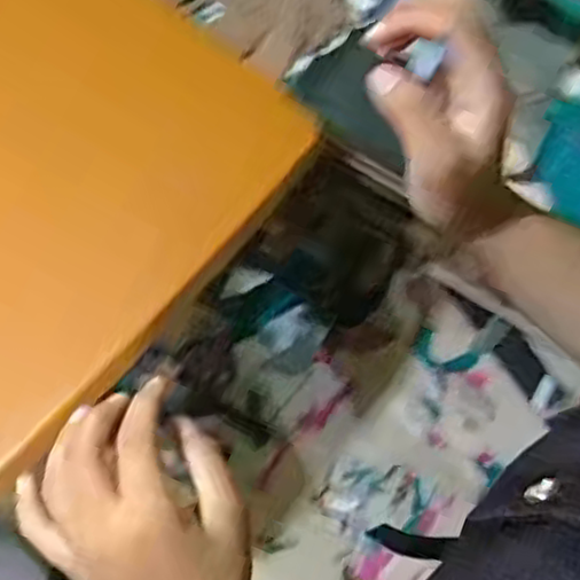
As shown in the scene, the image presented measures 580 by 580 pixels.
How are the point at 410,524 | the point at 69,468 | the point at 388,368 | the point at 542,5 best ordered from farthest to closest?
the point at 388,368 → the point at 410,524 → the point at 542,5 → the point at 69,468

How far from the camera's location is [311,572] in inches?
51.79

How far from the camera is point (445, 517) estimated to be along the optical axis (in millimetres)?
1267

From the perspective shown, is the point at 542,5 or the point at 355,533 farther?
the point at 355,533

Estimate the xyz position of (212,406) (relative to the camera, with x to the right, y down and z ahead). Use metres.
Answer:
(-0.134, 0.205, 1.440)

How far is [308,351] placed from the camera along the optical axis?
149.1 centimetres

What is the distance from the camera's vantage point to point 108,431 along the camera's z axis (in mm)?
378

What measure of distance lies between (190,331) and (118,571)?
1.121m

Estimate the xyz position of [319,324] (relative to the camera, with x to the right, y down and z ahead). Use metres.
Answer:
(0.055, 0.066, 1.503)

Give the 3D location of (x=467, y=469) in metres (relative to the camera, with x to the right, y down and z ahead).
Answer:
(0.300, 0.305, 1.352)

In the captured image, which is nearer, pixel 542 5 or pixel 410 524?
pixel 542 5

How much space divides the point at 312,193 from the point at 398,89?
1148 millimetres

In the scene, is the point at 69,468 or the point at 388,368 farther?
the point at 388,368

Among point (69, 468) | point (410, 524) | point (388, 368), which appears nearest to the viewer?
point (69, 468)

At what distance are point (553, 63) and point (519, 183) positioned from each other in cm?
22.2

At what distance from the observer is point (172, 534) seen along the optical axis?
36.2 cm

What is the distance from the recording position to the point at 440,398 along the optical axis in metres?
1.420

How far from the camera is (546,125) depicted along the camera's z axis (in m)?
0.855

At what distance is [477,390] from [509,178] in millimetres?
616

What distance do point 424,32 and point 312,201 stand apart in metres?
1.152

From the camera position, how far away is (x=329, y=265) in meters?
1.511

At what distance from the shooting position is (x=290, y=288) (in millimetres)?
1518

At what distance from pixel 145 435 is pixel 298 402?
108.6 cm
